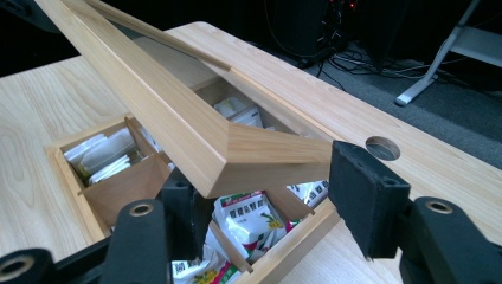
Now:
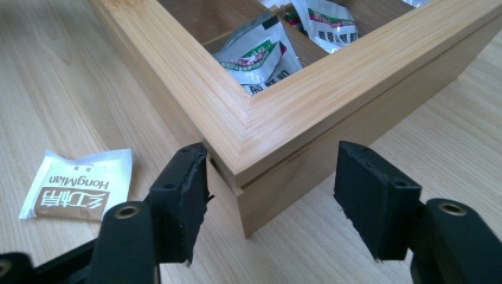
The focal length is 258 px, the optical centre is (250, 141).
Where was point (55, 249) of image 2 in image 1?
out of view
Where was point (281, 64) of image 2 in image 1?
hidden
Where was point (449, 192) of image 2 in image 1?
out of view
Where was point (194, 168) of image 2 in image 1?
on the gripper
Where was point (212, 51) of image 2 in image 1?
hidden
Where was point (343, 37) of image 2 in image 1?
[251, 204]
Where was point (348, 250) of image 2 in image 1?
out of view
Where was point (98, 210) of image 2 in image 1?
out of view
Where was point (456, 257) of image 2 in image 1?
on the gripper
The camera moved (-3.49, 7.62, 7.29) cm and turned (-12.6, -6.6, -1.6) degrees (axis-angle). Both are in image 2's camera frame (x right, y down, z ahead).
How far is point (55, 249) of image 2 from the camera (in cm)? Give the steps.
Same point in image 1: out of view, so can't triangulate
Depth by eye ≈ 15.7 cm
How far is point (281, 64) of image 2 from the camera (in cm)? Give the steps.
Same point in image 1: hidden, so can't triangulate
Depth by eye ≈ 13.0 cm
